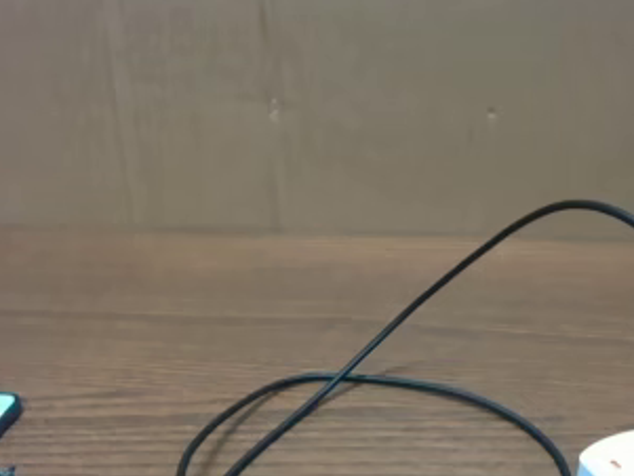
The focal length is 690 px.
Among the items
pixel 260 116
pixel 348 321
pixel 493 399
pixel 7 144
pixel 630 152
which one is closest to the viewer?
pixel 493 399

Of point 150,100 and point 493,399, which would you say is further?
point 150,100

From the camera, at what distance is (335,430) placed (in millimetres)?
390

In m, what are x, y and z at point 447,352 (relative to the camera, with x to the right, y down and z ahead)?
(0.089, 0.078, 0.455)

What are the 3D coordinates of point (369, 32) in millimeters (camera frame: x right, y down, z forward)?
(46, -172, 579)

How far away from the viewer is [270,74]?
61.1cm

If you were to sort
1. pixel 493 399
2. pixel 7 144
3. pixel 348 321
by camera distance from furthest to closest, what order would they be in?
pixel 7 144, pixel 348 321, pixel 493 399

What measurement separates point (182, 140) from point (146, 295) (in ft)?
0.54

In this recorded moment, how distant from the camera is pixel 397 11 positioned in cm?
56.8

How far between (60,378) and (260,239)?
0.791 ft

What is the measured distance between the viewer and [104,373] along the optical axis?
461 millimetres

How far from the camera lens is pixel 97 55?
2.095ft

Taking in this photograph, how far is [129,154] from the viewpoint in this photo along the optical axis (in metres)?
0.67

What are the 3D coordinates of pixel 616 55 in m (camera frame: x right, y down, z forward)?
(0.245, -0.149, 0.542)

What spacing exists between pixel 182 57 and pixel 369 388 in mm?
355

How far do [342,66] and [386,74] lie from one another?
1.53 inches

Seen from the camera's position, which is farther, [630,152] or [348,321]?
[630,152]

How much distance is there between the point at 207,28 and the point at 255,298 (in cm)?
24.1

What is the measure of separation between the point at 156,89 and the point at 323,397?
1.154 feet

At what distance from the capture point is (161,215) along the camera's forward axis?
0.69 metres

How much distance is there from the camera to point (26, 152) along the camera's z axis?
27.20 inches

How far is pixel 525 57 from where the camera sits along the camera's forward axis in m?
0.56
